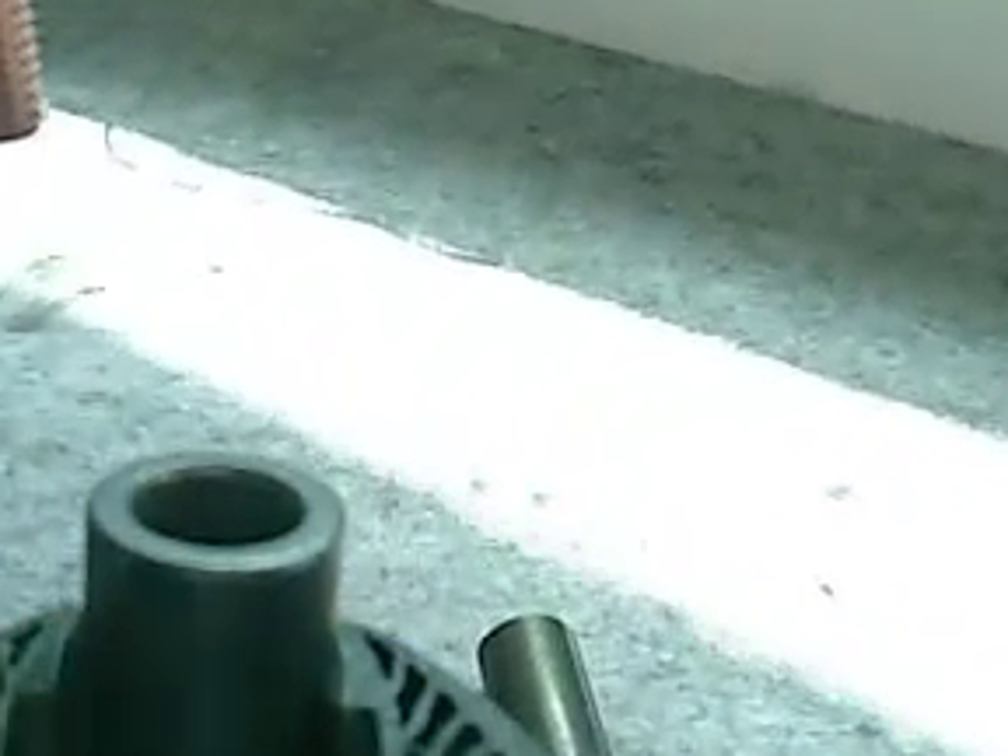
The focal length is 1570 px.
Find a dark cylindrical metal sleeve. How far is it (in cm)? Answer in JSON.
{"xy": [201, 652], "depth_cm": 10.7}
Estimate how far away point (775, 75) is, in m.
0.48
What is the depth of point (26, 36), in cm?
13.8
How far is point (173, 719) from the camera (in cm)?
10.9
